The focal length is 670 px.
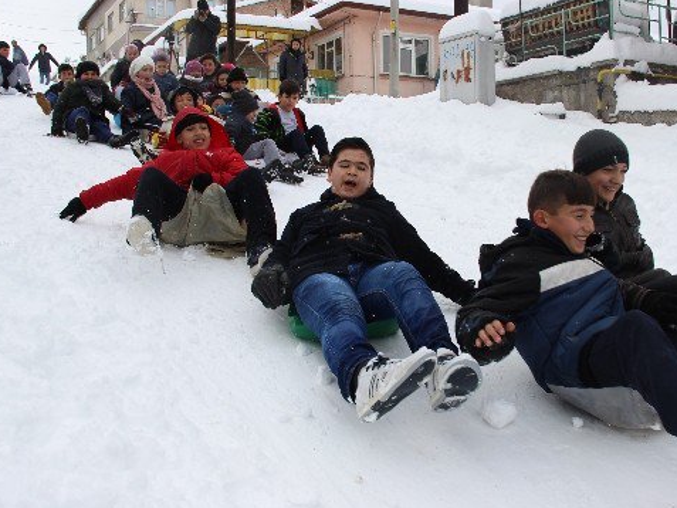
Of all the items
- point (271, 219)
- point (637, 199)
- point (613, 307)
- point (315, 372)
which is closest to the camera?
point (613, 307)

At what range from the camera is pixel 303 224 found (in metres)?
3.41

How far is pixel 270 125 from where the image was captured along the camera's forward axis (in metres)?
7.97

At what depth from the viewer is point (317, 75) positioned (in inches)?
982

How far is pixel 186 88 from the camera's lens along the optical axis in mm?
7249

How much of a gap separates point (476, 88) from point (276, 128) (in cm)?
445

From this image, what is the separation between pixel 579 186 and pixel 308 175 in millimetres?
5192

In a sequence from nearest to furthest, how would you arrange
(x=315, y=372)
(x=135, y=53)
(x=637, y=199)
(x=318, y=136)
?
(x=315, y=372)
(x=637, y=199)
(x=318, y=136)
(x=135, y=53)

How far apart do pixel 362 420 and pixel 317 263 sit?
0.91 metres

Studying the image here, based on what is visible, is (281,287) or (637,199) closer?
(281,287)

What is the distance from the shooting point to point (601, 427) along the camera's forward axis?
2.48m

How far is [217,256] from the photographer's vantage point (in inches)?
175

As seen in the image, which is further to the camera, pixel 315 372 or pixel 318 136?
pixel 318 136

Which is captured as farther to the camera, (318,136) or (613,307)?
(318,136)

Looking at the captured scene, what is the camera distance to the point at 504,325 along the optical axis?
225 centimetres

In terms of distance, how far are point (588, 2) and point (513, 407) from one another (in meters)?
10.2

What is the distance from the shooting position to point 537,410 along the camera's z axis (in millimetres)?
2624

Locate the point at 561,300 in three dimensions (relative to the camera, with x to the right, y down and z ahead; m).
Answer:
(0.82, 0.17, 2.42)

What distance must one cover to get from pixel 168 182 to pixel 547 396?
272 cm

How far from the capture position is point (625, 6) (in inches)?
425

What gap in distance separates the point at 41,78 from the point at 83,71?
1809 centimetres

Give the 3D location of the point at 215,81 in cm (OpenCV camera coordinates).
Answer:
(-204, -286, 1137)

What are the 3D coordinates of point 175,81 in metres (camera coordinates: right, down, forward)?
(-2.48, -2.63, 10.50)
